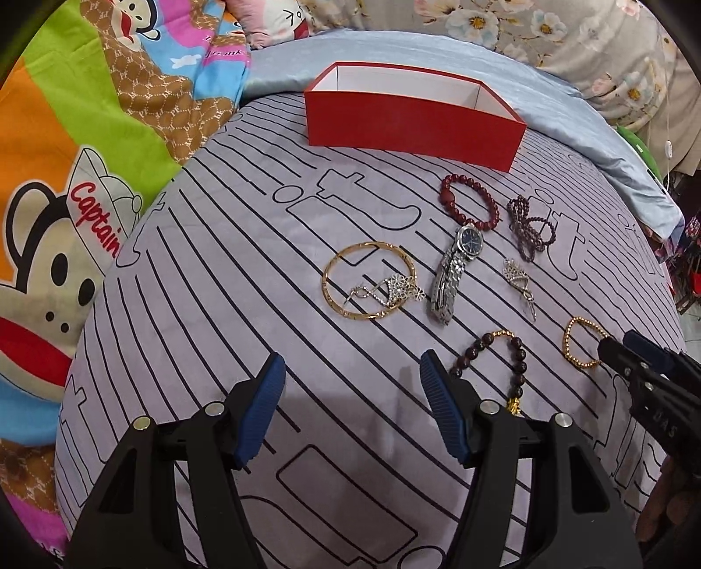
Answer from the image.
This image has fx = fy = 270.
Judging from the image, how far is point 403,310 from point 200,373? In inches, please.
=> 5.1 in.
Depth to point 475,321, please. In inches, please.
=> 6.2 in.
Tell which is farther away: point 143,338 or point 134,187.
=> Point 134,187.
